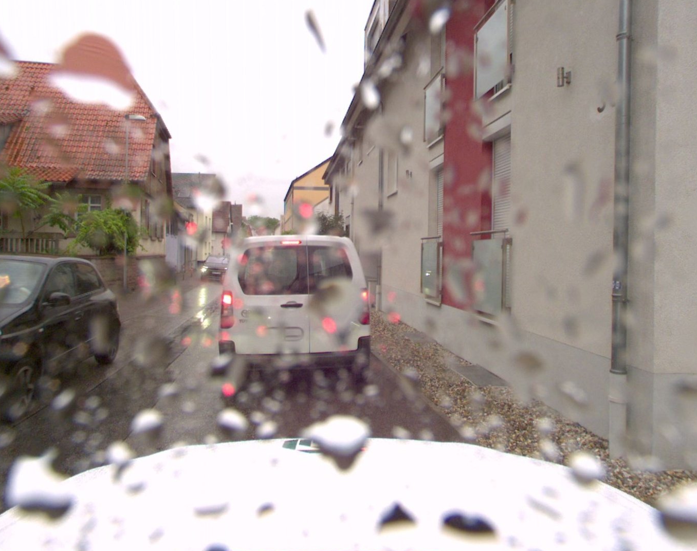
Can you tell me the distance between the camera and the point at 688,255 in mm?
3888

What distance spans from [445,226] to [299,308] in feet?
12.6

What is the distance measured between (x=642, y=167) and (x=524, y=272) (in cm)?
202

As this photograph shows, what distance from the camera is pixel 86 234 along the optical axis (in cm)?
1564

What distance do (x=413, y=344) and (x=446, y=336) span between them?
1.92 feet

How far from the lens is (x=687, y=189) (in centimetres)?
384

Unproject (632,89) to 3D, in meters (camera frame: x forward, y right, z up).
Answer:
(3.97, 2.20, 1.44)

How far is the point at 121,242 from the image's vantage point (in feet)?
55.8

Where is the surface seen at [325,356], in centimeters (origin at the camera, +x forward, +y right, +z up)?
(558, -28, -88)

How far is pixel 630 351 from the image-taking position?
405cm

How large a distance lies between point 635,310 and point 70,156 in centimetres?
2012

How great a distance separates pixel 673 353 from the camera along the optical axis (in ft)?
12.7

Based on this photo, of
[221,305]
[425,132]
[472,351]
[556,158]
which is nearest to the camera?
[556,158]

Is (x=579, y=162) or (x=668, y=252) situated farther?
(x=579, y=162)

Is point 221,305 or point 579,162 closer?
point 579,162

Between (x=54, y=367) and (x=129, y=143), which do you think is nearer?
(x=54, y=367)

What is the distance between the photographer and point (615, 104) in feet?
13.0

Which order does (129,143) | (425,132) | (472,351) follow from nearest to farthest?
1. (472,351)
2. (425,132)
3. (129,143)

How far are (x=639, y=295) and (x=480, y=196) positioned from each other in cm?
331

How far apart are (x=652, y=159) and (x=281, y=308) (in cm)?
367

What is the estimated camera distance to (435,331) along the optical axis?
9063mm

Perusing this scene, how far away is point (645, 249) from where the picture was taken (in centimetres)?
388

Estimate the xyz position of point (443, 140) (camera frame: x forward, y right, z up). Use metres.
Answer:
(8.57, 1.60, 2.29)
